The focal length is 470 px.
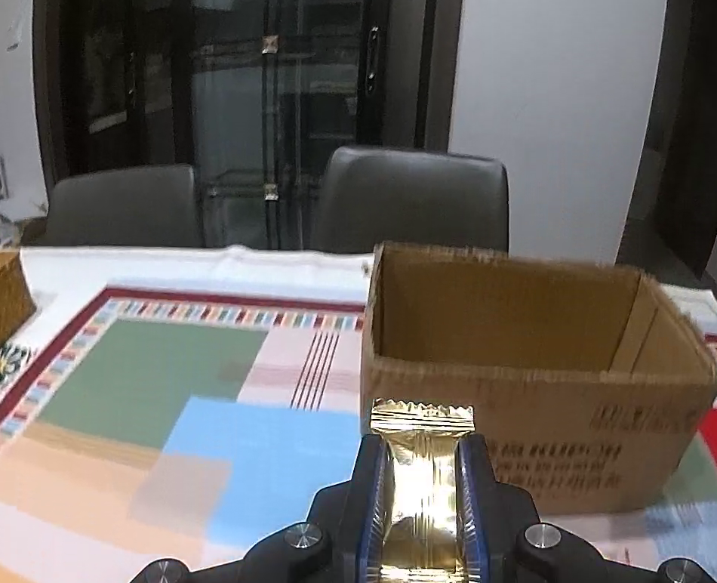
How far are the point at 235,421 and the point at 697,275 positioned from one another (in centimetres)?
290.5

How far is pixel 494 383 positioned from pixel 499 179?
2.317 ft

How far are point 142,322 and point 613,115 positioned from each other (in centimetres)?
127.3

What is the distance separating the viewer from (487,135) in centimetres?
123.4

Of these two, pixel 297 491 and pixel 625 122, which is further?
pixel 625 122

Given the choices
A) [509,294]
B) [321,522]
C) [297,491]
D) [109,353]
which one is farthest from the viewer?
[109,353]

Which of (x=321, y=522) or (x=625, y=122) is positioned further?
(x=625, y=122)

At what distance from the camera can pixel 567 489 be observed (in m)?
0.276

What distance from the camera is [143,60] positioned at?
141.4cm

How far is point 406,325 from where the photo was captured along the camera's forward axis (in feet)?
1.277

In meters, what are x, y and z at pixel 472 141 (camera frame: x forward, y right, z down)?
(1.251, 0.315, -0.433)

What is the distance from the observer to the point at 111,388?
0.434 meters

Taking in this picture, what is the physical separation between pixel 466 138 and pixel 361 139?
332mm

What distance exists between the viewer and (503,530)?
0.074 metres

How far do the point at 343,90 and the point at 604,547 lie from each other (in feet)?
4.534

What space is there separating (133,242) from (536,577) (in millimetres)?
866

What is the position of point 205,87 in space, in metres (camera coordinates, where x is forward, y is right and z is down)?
(1.414, -0.533, -0.690)

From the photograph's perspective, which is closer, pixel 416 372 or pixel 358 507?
pixel 358 507

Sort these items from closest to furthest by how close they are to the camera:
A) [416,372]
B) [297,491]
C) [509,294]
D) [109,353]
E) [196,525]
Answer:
1. [416,372]
2. [196,525]
3. [297,491]
4. [509,294]
5. [109,353]

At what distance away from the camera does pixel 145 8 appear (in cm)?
131.4

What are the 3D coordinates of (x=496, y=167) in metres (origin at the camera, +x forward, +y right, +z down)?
(0.859, 0.263, -0.247)

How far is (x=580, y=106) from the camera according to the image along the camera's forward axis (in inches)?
44.63

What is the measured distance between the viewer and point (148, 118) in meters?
1.531
